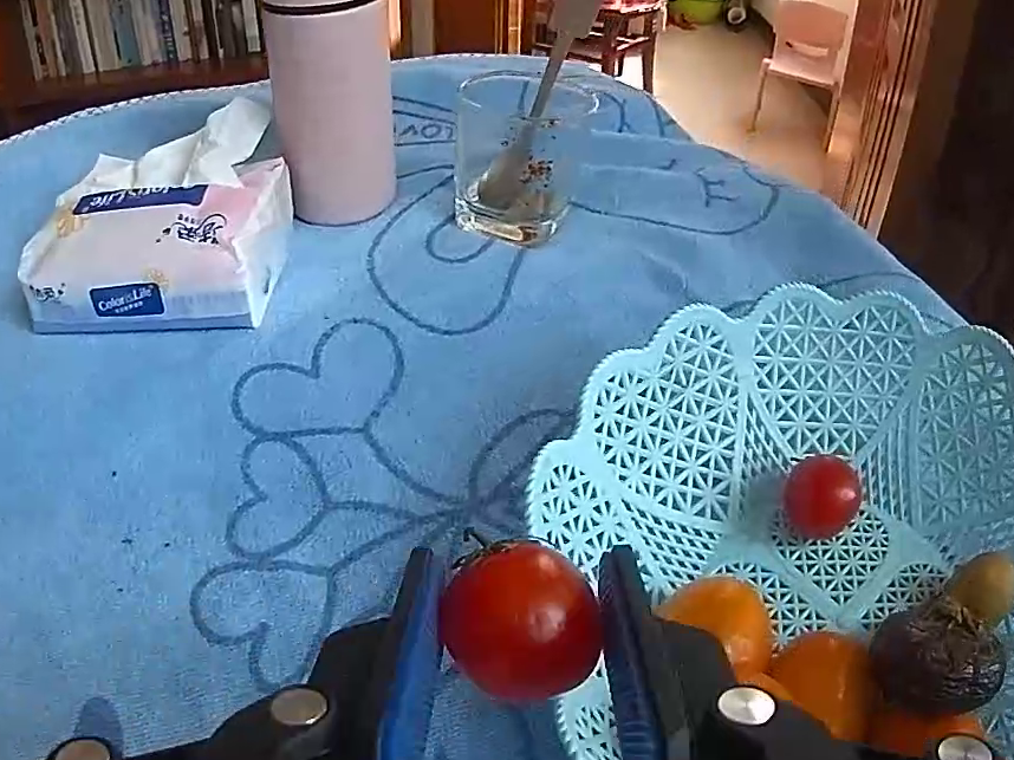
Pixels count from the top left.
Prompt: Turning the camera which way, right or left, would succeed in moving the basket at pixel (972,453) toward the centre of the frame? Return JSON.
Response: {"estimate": "right"}

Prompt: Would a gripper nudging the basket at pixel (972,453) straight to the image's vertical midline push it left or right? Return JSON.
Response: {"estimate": "left"}

